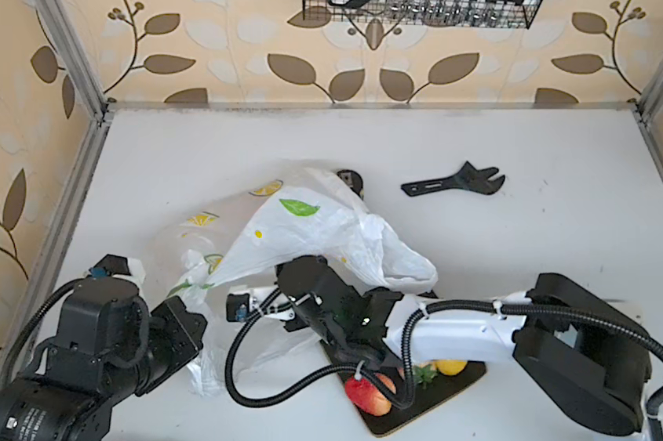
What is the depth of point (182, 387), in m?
0.647
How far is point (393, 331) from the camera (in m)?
0.634
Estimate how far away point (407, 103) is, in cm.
127.3
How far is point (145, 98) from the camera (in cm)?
126.5
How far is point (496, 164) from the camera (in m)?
1.121
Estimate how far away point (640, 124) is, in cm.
122.0
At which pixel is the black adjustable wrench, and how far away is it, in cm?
(486, 181), 109.5 cm
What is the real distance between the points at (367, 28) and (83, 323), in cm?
79.1
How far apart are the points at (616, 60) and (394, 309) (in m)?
0.814
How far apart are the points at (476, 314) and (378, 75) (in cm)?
72.7
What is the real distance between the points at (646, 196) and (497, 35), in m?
0.416
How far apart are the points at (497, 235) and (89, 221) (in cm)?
75.8
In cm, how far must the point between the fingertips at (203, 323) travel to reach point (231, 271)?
7.6
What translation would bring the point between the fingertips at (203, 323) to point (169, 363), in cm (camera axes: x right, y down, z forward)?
-1.1, 1.3, -10.8
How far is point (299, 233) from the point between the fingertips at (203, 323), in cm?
19.5
